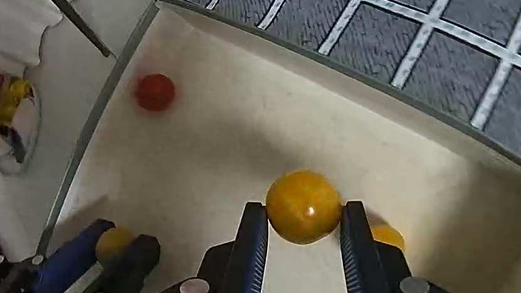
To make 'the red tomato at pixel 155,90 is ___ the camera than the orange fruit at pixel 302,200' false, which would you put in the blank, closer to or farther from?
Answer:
closer to
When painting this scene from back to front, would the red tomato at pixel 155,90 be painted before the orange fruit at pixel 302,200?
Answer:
yes
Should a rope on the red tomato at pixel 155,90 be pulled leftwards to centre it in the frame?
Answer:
no
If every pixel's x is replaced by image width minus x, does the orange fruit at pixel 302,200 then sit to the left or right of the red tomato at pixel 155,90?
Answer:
left
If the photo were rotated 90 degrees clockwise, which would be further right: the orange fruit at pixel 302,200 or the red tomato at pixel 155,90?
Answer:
the red tomato
